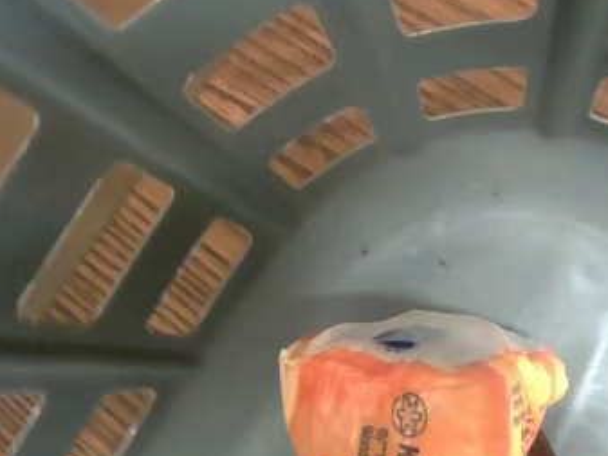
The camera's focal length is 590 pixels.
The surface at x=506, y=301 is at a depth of 106 mm.
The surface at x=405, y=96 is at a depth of 94 mm.
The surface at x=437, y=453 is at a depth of 58 mm.
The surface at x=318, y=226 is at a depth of 115 mm.
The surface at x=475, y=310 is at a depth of 107 mm.
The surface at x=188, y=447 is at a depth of 117 mm.
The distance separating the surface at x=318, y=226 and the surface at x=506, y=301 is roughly 39 mm.
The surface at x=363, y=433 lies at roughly 62 mm from the camera.
